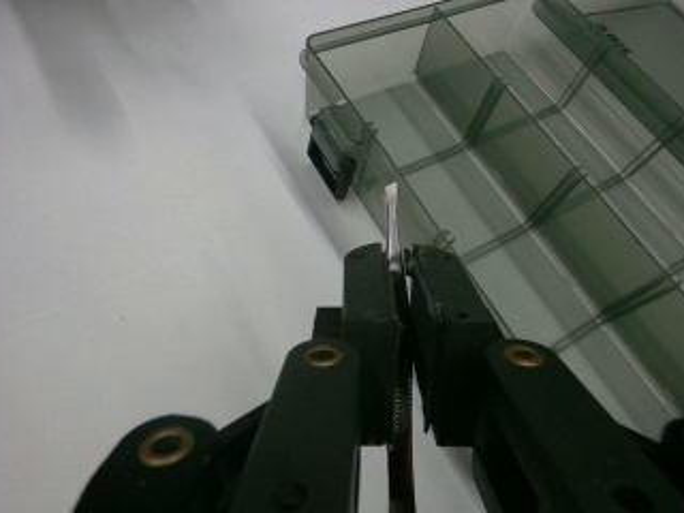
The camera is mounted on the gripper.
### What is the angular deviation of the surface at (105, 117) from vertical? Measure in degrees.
90°

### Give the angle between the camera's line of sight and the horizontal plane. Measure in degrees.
64°

